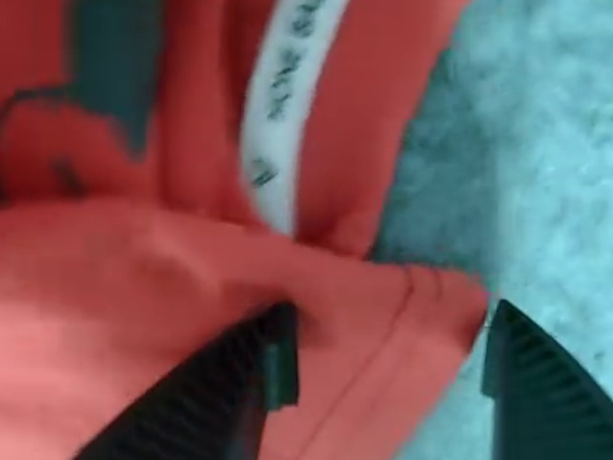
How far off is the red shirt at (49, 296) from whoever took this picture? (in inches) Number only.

4.2

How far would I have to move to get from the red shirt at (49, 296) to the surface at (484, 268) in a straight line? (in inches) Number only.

3.1

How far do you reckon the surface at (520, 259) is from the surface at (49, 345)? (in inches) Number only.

3.4

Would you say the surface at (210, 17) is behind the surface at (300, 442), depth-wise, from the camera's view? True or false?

false

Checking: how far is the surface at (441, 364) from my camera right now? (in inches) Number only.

4.9

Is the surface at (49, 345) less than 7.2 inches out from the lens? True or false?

true

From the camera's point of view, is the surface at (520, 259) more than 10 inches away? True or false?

false

